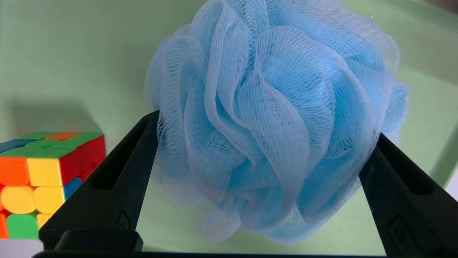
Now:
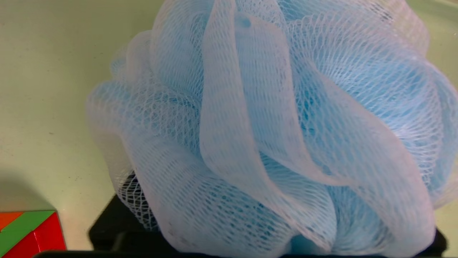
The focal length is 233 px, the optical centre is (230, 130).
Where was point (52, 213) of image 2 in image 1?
[100, 135]
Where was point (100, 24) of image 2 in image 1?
out of view
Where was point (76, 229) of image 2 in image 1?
hidden
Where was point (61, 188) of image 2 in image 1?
[109, 116]
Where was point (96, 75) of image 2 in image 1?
[146, 30]
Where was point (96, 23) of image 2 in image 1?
out of view
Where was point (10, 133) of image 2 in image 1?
[79, 70]
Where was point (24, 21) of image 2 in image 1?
out of view
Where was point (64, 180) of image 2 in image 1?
[112, 109]
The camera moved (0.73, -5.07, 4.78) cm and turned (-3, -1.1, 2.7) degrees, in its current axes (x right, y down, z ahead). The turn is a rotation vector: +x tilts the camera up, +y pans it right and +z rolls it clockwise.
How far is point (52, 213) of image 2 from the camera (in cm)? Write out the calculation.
In image 1: (100, 135)
Lens distortion: small
With the camera's turn undone = (100, 135) rotated by (3, 1.1, -2.7) degrees = (106, 129)
Parallax in y = 129 - 213 = -84 px
Pixels from centre = 129 - 130 = -1 px
Depth = (focal length * move down - pixels from centre * move ahead) / parallax = (233 * (-5.07) - (-1) * 4.78) / (-84) = (-1181.31 - (-4.78)) / (-84) = -1176.53 / (-84) = 14.0 cm
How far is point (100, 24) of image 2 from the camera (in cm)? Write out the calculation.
In image 1: out of view, so can't triangulate
Depth ≈ 11.3 cm
